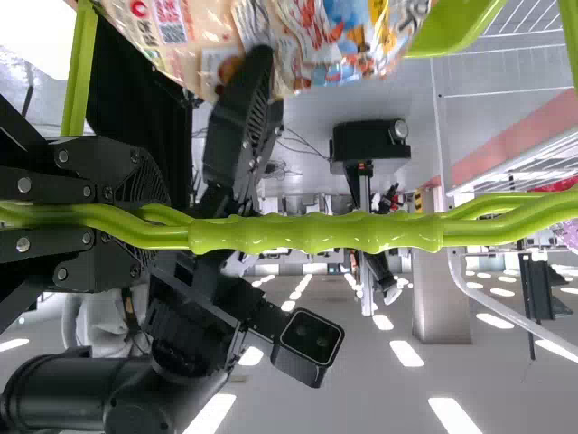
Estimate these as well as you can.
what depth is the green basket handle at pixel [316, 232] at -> 5.5 inches.
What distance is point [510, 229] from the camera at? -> 5.3 inches.
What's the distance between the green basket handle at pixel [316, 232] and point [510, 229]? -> 2.9 inches.
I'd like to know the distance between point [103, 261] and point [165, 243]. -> 1.3 inches.
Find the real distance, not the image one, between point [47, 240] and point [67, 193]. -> 0.8 inches.
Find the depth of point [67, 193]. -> 5.4 inches.
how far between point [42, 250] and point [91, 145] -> 1.9 inches.
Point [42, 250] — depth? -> 5.1 inches.
